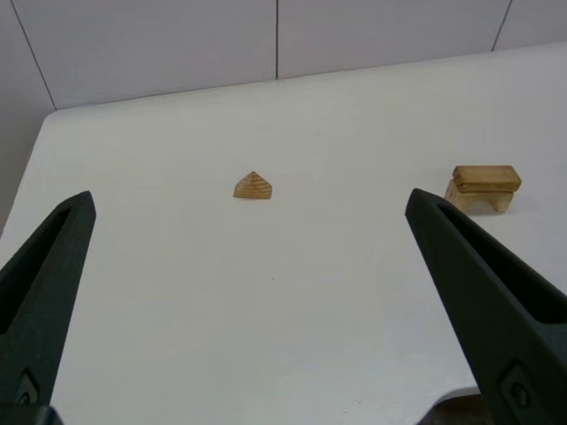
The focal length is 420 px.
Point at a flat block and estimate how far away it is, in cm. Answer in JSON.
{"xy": [488, 178], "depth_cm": 45.4}
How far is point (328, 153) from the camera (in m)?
0.581
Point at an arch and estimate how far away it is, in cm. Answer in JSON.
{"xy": [478, 203], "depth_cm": 49.1}
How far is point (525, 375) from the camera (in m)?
0.075
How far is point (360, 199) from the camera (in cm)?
51.3
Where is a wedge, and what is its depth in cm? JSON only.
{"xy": [253, 186], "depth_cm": 52.4}
